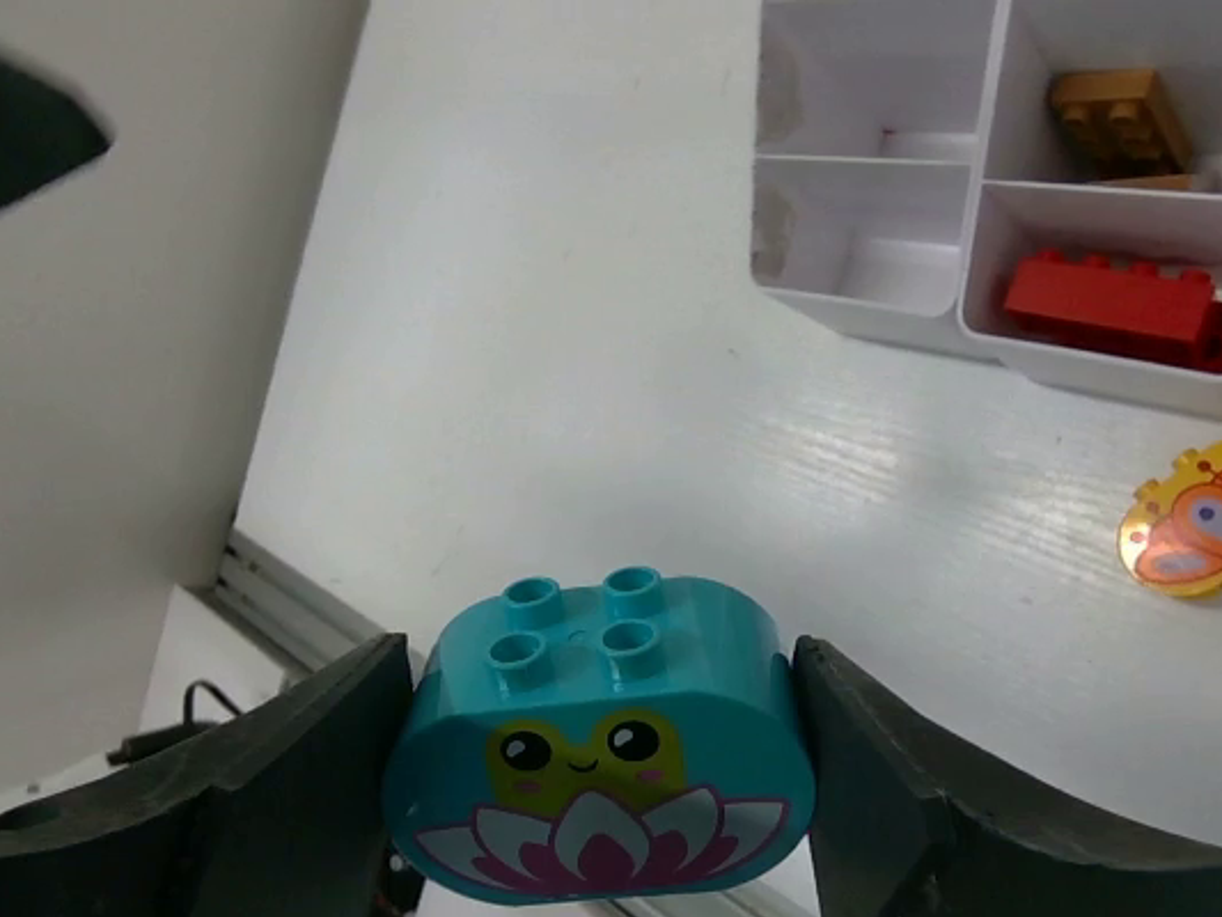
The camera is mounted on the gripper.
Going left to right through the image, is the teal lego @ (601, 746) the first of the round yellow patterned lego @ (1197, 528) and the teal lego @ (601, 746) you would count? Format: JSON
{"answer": "yes"}

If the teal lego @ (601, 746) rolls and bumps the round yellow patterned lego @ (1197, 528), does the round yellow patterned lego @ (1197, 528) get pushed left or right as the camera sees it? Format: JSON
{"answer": "right"}

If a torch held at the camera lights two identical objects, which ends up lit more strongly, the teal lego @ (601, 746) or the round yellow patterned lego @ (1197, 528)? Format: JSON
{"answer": "the teal lego"}

